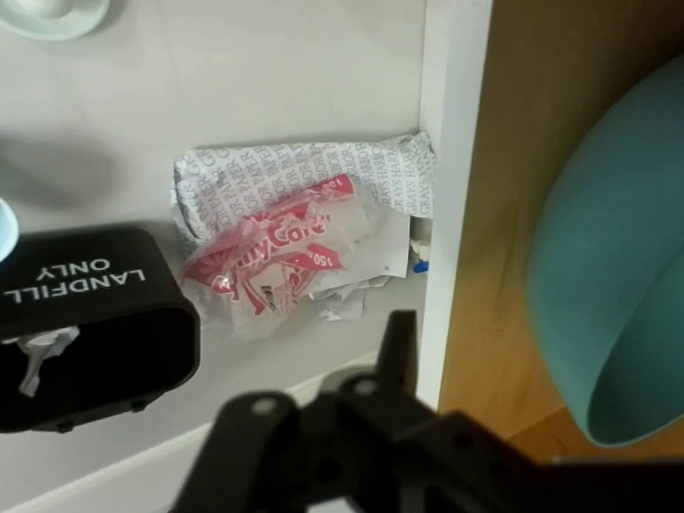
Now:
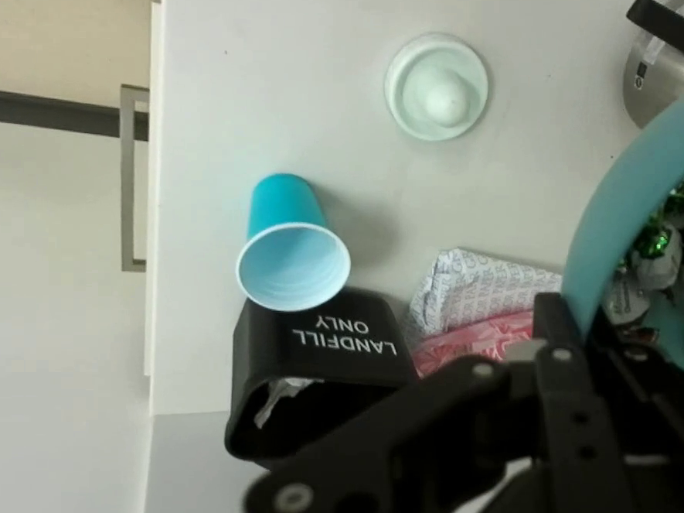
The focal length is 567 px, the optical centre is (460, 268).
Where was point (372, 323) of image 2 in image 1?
[112, 257]
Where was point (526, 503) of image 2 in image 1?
on the gripper
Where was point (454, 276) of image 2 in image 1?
[193, 180]
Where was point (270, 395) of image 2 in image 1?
[29, 360]
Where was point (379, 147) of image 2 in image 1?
[14, 63]
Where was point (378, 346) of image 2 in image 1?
[120, 277]
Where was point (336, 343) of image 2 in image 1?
[64, 289]
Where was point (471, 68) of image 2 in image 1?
out of view
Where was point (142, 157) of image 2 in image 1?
out of view
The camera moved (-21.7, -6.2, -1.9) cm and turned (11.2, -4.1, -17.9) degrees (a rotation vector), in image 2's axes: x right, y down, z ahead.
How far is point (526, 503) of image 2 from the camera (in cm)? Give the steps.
In image 1: it moves with the camera, so can't triangulate
Estimated depth ≈ 8.6 cm
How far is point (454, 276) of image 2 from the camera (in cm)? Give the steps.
In image 1: (193, 180)
Lens distortion: small
Corrected for the turn = (193, 180) rotated by (-11.2, 4.1, 17.9) degrees = (267, 223)
Parallax in x = 267 − 454 = -187 px
Pixels from centre = 267 − 460 = -193 px
Depth = (focal length × move right − pixels from centre × move ahead) ÷ parallax = (567 × (-21.7) − (-193) × (-1.9)) ÷ (-187) = (-12303.9 − 366.7) ÷ (-187) = -12670.6 ÷ (-187) = 67.8 cm
